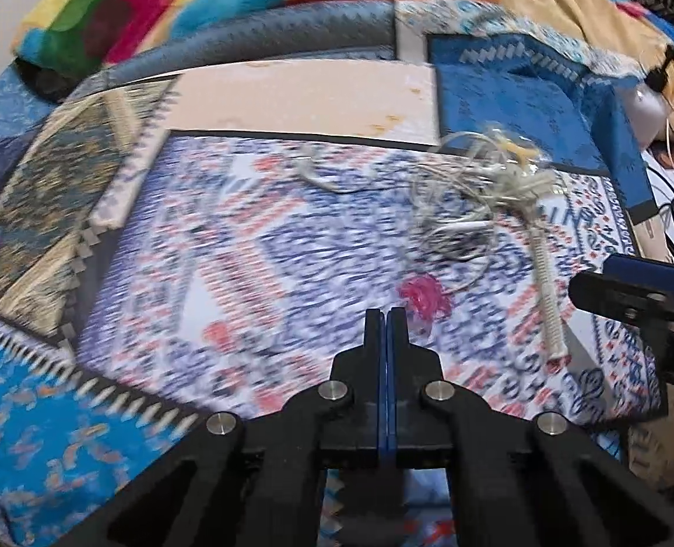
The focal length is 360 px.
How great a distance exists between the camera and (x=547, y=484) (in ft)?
0.170

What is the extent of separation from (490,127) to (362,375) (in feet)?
0.674

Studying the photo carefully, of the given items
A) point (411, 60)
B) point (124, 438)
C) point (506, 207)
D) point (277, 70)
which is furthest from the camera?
point (411, 60)

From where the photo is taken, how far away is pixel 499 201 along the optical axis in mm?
190

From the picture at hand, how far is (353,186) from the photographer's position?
0.650ft

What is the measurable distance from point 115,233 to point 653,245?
15.02 inches

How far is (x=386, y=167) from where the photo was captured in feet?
0.668

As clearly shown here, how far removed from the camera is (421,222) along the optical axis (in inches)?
7.33

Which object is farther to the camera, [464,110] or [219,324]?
[464,110]

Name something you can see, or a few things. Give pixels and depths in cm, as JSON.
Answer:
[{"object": "patterned bedsheet", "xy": [268, 261], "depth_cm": 18.0}]

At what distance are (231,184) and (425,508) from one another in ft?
0.644

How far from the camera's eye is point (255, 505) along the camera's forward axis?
5.2cm

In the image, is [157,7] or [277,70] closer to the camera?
[277,70]

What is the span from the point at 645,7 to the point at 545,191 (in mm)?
1054

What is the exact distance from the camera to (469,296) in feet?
0.548

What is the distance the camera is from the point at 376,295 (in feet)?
0.558

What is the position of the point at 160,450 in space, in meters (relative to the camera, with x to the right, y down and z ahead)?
(-0.085, 0.085, 0.139)

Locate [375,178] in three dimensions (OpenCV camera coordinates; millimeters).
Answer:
(22, -54, 200)
